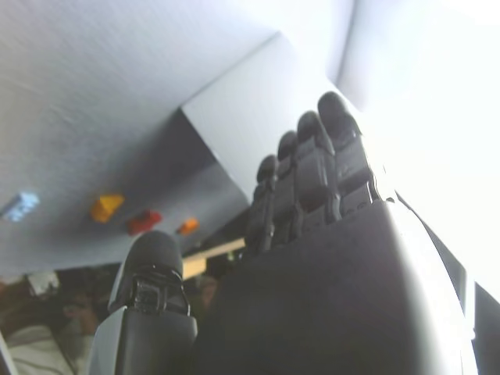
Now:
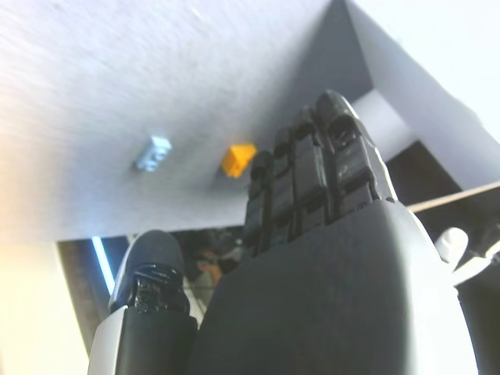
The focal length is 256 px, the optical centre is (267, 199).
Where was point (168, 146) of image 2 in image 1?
[36, 200]
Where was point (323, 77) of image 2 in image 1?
[178, 152]
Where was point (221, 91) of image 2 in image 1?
[88, 162]
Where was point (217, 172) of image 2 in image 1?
[86, 218]
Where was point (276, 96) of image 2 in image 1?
[140, 163]
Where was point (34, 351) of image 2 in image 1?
out of view
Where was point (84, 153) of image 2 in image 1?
out of view
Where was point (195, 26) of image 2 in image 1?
[65, 127]
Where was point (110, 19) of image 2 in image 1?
out of view
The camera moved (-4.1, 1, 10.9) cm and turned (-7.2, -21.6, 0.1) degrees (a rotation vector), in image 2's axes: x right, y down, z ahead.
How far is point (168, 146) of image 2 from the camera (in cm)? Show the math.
Same point in image 1: (36, 200)
Lens distortion: small
With the camera's turn undone = (36, 200) rotated by (7.2, 21.6, -0.1) degrees = (171, 171)
Parallax in y = 171 - 146 = 25 px
Pixels from centre = 171 - 199 = -28 px
Depth = (focal length · move down - pixels from centre · move ahead) / parallax = (256 · 1 - (-28) · 10.9) / 25 = (256 - (-305.2)) / 25 = 561.2 / 25 = 22.4 cm
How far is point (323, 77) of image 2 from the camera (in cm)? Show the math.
Same point in image 1: (178, 152)
Lens distortion: small
With the camera's turn undone = (178, 152) rotated by (7.2, 21.6, -0.1) degrees = (277, 121)
Parallax in x = 277 - 323 = -46 px
Pixels from centre = 277 - 267 = 10 px
Depth = (focal length · move right - pixels from centre · move ahead) / parallax = (256 · (-4.1) - 10 · 10.9) / (-46) = (-1049.6 - 109) / (-46) = -1158.6 / (-46) = 25.2 cm
